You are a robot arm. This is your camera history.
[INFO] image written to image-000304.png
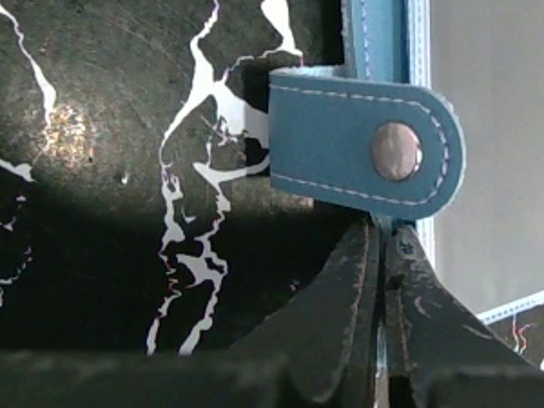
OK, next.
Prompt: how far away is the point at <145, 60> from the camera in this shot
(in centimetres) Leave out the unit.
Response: 12.7

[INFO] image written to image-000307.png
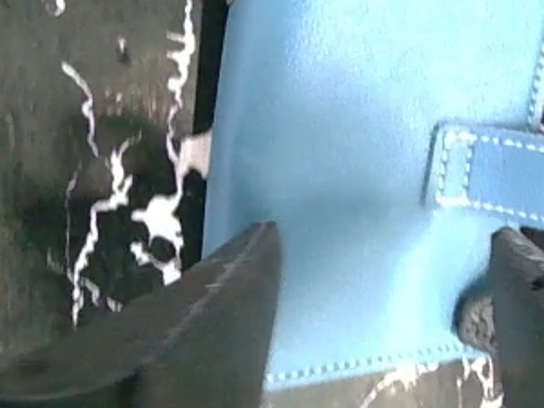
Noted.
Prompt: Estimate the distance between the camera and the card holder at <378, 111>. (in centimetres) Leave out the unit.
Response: 15.4

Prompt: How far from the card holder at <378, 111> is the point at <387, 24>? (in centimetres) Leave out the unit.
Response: 1.9

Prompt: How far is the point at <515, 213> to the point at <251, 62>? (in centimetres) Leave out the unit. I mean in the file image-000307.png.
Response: 7.0

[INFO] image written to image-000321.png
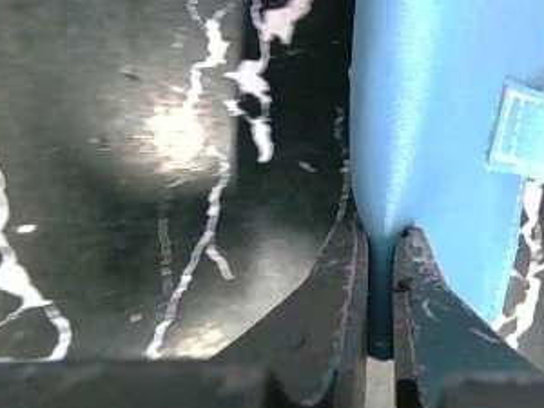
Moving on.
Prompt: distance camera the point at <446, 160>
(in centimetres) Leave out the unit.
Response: 15.1

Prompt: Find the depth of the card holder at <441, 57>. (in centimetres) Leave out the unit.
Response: 14.0

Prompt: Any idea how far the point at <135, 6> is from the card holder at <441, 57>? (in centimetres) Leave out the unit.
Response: 7.7

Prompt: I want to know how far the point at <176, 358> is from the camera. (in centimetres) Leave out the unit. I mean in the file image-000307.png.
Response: 8.4

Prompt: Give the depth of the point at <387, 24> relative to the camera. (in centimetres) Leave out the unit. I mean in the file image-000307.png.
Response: 14.9

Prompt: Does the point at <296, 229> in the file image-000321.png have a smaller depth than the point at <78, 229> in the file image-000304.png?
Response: No.

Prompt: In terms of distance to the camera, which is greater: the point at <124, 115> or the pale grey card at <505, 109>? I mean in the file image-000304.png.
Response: pale grey card at <505, 109>

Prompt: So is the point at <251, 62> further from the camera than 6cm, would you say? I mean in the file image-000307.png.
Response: Yes.

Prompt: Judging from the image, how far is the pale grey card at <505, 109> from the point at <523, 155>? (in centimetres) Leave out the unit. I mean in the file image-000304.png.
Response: 1.2

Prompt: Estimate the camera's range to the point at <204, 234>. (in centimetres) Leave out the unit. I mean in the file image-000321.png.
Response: 18.7

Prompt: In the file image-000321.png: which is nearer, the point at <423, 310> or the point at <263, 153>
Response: point at <423, 310>

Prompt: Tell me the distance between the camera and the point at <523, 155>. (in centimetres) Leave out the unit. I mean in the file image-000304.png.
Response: 15.6

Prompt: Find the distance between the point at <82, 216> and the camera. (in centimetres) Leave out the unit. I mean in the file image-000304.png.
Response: 12.6

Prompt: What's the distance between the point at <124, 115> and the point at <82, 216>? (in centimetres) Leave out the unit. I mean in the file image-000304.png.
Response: 1.8

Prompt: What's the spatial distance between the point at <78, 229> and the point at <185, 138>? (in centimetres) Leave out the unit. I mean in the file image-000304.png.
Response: 2.4

